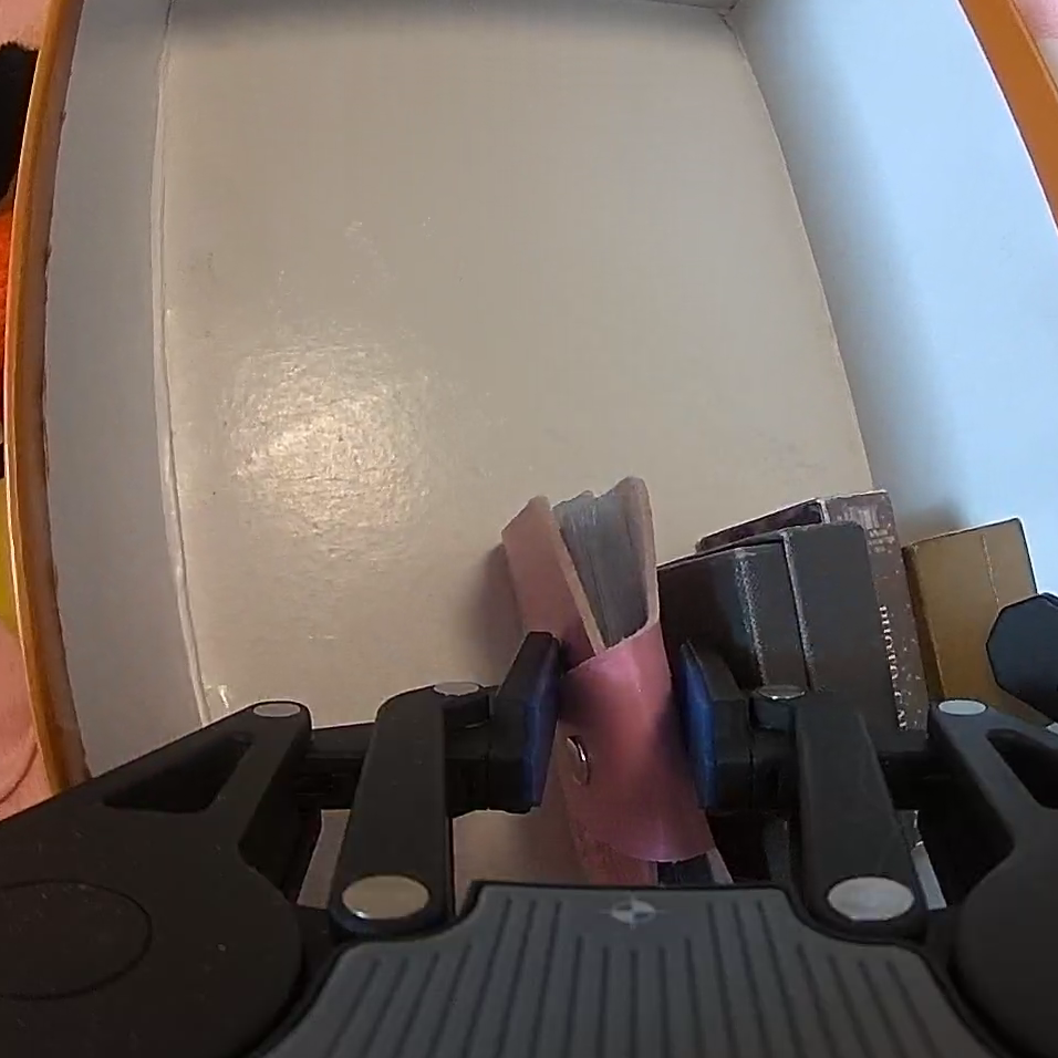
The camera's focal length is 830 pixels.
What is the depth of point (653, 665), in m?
0.136
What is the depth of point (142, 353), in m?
0.167
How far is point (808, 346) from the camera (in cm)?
26.3
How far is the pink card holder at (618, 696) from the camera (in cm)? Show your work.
Real span ≈ 6.6 cm
Edges: (571, 499), (646, 866)
Span in the image = √((646 - 571)² + (866 - 499)²) = 375 px
Distance from the camera = focal length · real span / span in the image = 830 · 6.6 / 375 = 14.6 cm
